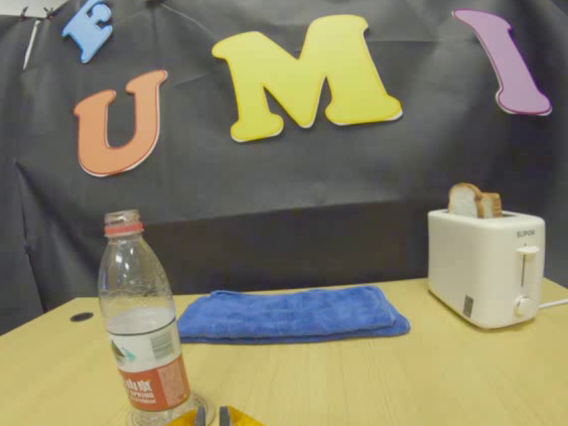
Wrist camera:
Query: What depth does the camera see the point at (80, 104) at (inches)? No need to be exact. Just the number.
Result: 30
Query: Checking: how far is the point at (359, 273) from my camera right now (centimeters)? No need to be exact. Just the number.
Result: 64
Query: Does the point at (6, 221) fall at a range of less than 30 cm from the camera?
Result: no
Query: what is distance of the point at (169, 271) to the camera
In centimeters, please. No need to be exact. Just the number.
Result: 72
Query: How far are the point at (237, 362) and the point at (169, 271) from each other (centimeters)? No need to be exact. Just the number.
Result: 41
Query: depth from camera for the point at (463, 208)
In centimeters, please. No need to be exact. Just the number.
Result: 47
